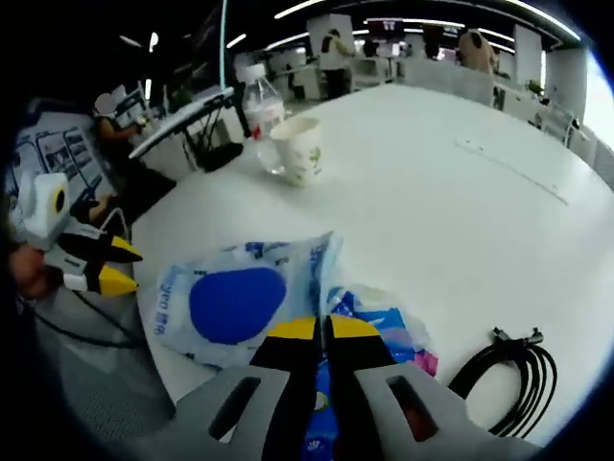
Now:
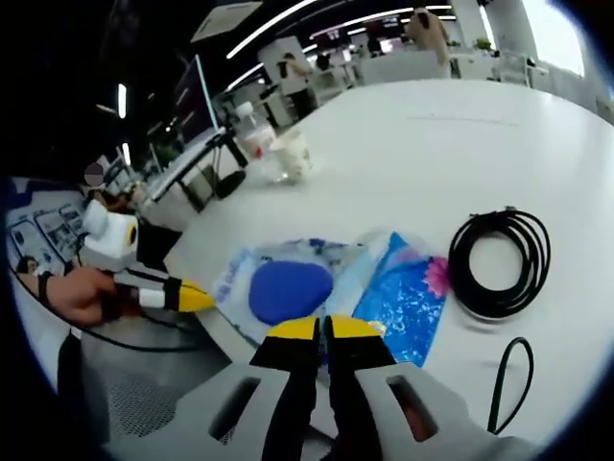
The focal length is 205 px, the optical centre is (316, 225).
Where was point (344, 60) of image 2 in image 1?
[391, 54]
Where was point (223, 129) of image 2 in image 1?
[230, 89]
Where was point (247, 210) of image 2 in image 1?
[227, 202]
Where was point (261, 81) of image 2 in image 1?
[302, 49]
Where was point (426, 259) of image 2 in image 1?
hidden
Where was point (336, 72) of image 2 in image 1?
[379, 62]
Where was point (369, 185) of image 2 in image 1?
[386, 231]
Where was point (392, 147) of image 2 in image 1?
[428, 179]
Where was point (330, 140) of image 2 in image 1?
[353, 138]
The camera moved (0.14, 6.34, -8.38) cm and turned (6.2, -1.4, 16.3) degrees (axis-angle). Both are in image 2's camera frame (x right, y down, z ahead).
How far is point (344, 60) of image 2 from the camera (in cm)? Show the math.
Same point in image 1: (391, 54)
Lens distortion: too large to triangulate
Estimated depth ≈ 266.9 cm
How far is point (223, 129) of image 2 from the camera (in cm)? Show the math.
Same point in image 1: (230, 89)
Lens distortion: too large to triangulate
Estimated depth ≈ 44.9 cm
